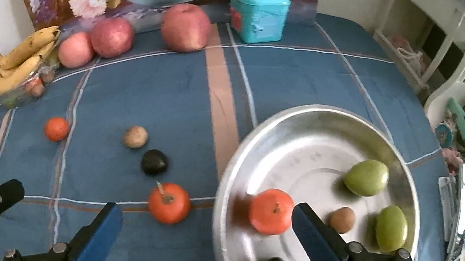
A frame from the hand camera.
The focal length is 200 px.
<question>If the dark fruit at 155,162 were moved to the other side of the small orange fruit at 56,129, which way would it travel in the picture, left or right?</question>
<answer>Left</answer>
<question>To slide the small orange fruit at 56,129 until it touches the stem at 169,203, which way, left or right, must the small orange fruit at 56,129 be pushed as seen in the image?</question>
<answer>Right</answer>
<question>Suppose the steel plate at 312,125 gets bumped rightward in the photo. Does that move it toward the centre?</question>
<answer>No</answer>
